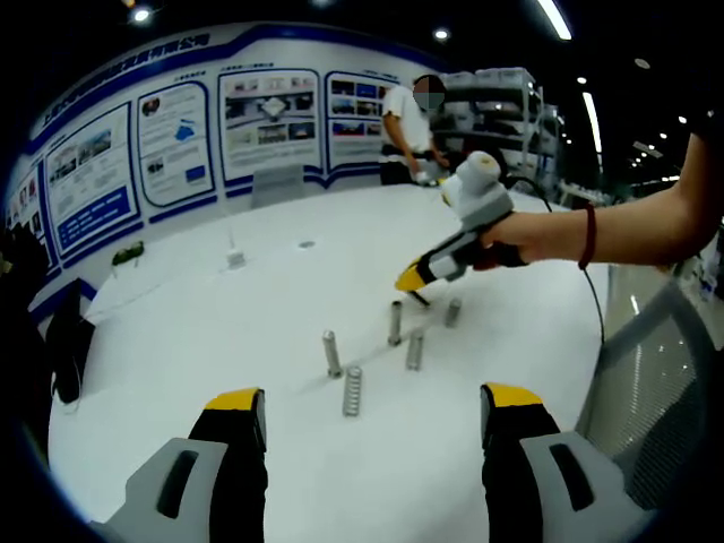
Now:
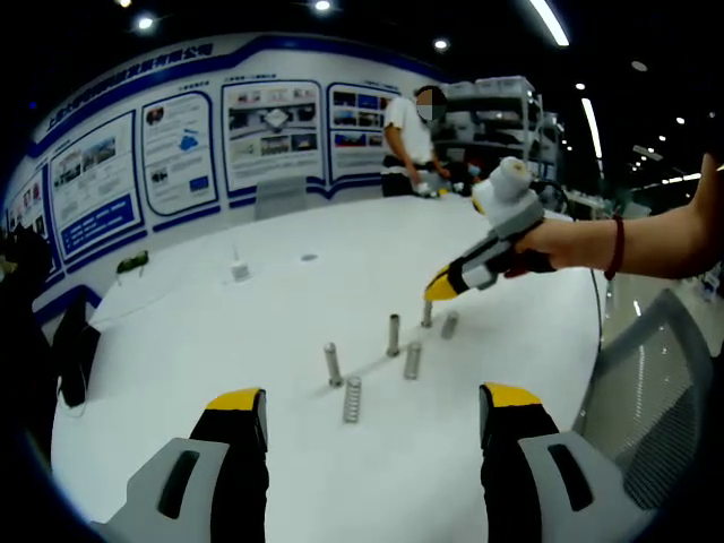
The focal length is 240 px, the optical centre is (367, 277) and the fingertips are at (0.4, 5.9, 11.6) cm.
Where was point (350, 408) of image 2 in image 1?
[350, 400]
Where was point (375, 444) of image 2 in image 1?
[376, 438]
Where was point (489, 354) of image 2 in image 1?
[491, 344]
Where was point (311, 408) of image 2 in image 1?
[310, 401]
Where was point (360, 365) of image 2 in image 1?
[360, 355]
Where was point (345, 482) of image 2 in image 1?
[346, 479]
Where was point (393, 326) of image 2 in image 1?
[394, 313]
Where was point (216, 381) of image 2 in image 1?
[212, 374]
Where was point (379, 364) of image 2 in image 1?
[380, 354]
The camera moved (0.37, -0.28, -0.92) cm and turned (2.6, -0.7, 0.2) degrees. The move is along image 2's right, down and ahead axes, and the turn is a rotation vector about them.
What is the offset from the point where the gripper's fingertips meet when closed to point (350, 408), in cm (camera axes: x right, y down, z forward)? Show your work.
In image 1: (350, 400)
Lens distortion: too large to triangulate
Estimated depth ≈ 21.8 cm
Right of the camera ≈ -1.8 cm
Down from the camera ≈ 13.3 cm
From the fingertips = (right, down, depth) - fingertips = (-1.8, 13.3, 21.8) - (0.4, 5.9, 11.6) = (-2.2, 7.4, 10.2) cm
Between the fingers? no
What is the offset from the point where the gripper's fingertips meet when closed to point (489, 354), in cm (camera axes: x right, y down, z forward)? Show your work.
In image 1: (491, 344)
Lens distortion: too large to triangulate
Estimated depth ≈ 27.5 cm
Right of the camera ≈ 15.9 cm
Down from the camera ≈ 10.2 cm
From the fingertips = (right, down, depth) - fingertips = (15.9, 10.2, 27.5) - (0.4, 5.9, 11.6) = (15.5, 4.3, 15.9) cm
Between the fingers? no
